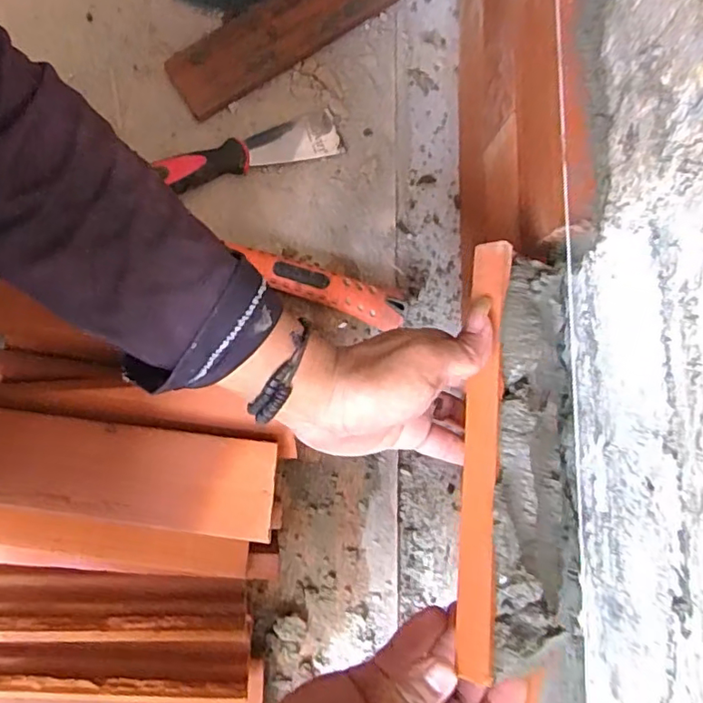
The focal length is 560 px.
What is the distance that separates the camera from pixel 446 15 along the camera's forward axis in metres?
0.55

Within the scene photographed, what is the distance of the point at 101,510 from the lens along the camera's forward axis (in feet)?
1.15

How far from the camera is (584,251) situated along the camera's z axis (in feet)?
1.21

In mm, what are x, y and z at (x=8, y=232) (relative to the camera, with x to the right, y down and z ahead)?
(-159, -55, 233)

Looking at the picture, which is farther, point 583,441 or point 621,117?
point 583,441

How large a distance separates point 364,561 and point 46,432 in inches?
10.24

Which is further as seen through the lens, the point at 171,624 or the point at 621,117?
the point at 171,624

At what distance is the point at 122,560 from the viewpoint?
0.36 meters

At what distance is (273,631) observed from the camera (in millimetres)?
440

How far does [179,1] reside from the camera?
51.1 cm

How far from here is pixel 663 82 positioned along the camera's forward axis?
11.55 inches

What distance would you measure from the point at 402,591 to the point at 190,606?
16.5cm

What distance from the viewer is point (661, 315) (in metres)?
0.30

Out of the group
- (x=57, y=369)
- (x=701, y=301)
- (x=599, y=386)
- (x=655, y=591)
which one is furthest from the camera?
(x=57, y=369)

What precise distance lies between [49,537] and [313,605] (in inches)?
8.08

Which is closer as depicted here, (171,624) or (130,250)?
(130,250)

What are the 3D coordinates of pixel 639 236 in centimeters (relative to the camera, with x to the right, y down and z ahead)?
(14.7, -6.3, 32.0)

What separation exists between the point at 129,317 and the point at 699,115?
11.16 inches

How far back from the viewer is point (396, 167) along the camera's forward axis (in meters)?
0.52

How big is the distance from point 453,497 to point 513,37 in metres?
0.36

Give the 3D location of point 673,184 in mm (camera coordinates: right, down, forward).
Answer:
(152, -83, 295)

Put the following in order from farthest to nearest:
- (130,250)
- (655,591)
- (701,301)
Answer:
(655,591)
(701,301)
(130,250)

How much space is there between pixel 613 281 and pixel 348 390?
6.68 inches
